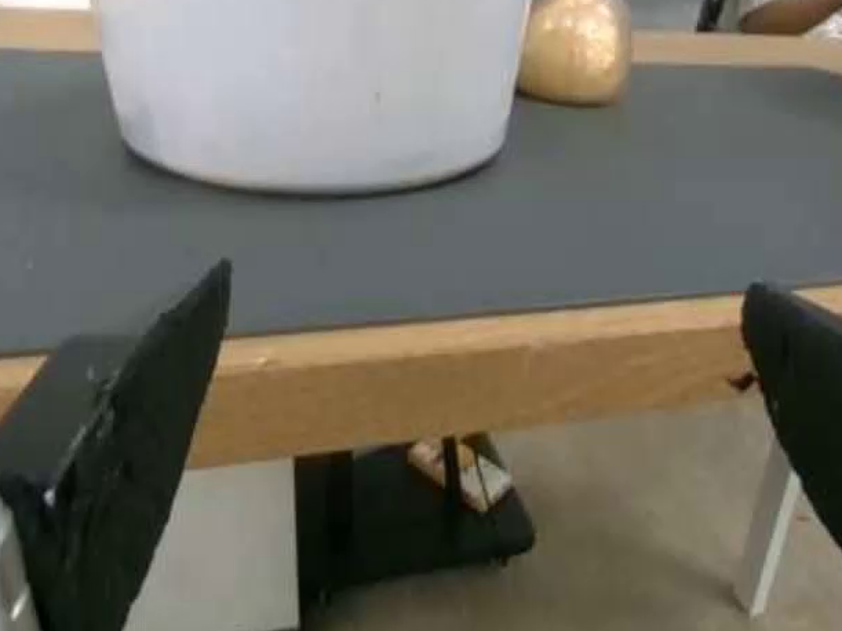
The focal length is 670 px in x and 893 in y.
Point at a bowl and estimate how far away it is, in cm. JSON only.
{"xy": [302, 11], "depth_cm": 24.4}
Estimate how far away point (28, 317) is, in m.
0.199
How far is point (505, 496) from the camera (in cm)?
130.1
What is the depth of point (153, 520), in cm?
10.3
